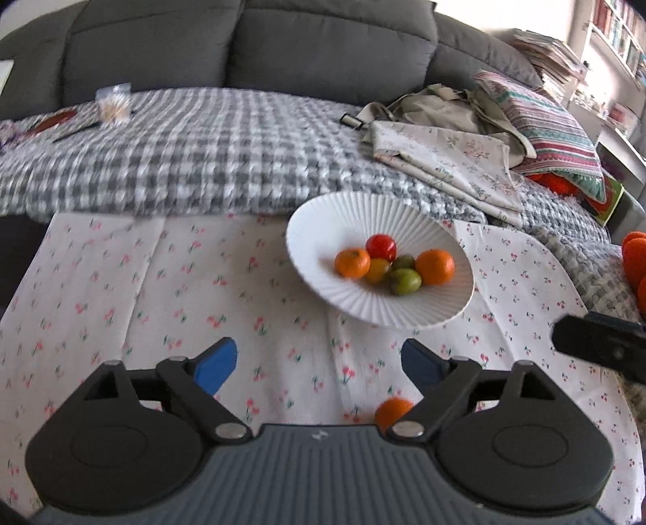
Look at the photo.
Check whether the camera can see a ribbed bowl.
Answer:
Yes
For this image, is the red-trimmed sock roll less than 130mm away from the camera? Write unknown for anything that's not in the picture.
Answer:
unknown
